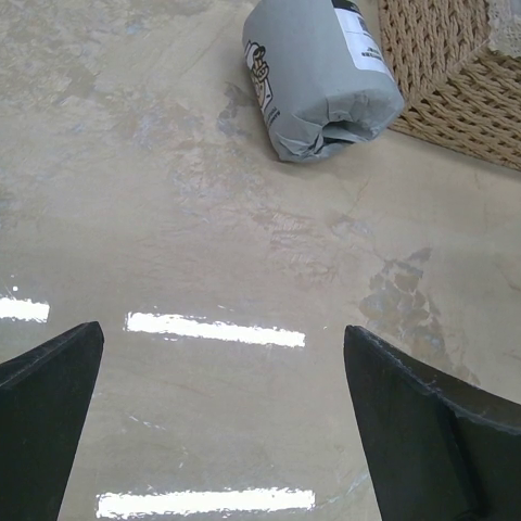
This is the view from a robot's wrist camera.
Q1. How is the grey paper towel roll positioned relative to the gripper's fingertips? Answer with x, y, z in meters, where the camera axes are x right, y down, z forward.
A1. (0.072, -0.154, 0.171)

